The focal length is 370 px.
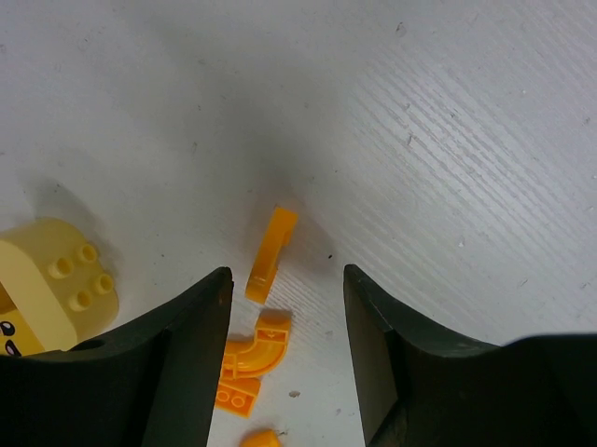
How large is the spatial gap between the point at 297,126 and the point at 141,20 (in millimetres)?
75

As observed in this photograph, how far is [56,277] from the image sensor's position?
0.150 m

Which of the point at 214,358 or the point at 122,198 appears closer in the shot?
the point at 214,358

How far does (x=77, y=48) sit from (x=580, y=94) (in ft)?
0.657

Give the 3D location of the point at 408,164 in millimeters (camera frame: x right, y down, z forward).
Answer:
(44, -25, 151)

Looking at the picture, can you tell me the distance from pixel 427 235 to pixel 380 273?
27 millimetres

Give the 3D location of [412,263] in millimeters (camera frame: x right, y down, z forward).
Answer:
(50, 16, 163)

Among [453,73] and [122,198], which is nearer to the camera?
[453,73]

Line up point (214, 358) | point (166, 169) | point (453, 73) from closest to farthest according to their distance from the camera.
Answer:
point (214, 358)
point (453, 73)
point (166, 169)

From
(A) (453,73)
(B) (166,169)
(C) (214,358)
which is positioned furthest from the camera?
(B) (166,169)

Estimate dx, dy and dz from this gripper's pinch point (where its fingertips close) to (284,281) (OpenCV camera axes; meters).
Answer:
(-0.002, 0.007, 0.022)

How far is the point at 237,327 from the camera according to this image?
180 millimetres

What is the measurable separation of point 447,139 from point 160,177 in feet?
0.401

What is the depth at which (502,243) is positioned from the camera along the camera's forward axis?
157 millimetres

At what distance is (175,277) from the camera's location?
175mm

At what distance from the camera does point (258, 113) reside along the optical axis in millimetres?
151

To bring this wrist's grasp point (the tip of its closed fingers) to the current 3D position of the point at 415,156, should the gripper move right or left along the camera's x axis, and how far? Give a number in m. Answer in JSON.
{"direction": "right", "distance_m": 0.052}

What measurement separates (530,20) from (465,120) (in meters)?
0.040

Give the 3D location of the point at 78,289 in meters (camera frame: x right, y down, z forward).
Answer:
(-0.096, 0.027, 0.158)

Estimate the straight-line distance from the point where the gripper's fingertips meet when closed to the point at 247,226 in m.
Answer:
0.031

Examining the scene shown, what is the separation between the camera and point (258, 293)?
0.502ft

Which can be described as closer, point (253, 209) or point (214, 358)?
point (214, 358)

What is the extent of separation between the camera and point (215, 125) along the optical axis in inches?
6.06

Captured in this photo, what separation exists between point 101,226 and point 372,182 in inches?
4.97

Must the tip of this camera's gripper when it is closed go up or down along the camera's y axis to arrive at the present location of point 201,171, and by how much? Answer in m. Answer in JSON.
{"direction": "up", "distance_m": 0.043}

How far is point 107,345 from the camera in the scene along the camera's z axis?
0.074 meters

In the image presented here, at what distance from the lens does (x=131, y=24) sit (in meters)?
0.146
